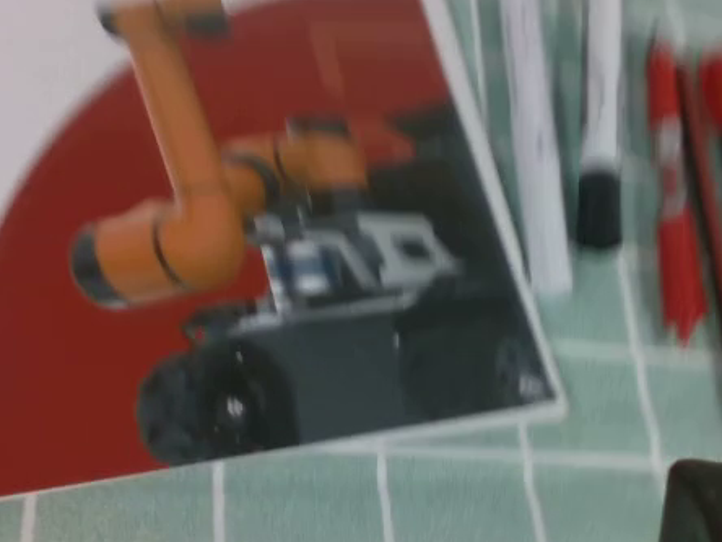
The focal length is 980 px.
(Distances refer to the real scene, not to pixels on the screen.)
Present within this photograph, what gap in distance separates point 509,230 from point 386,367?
7.1 centimetres

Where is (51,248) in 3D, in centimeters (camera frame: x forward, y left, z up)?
(27.5, 8.6, 0.6)

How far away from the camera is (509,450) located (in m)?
0.294

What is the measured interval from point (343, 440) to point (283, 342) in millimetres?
33

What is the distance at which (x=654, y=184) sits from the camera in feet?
1.192

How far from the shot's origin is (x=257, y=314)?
0.285 m

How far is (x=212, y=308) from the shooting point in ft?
0.924

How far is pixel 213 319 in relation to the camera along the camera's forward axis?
280 millimetres

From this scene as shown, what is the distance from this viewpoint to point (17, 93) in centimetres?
29.4

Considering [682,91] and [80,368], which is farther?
[682,91]

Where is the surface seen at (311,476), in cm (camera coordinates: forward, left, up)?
(27.1, 1.4, -5.7)

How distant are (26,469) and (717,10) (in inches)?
13.03

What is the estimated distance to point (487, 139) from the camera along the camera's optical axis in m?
0.345

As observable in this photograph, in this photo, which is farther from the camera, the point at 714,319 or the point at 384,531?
the point at 714,319

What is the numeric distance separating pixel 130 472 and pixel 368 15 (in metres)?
0.183

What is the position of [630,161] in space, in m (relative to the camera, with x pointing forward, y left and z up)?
(0.364, -0.099, 0.040)

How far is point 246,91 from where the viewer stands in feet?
1.050

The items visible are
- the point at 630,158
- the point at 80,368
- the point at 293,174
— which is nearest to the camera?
the point at 80,368

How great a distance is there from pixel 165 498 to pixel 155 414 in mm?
23

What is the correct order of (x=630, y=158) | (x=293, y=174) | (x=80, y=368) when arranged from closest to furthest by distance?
(x=80, y=368)
(x=293, y=174)
(x=630, y=158)

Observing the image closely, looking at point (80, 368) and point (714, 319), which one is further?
point (714, 319)

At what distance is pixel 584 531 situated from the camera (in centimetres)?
29.2

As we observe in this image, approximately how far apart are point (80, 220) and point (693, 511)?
216 mm
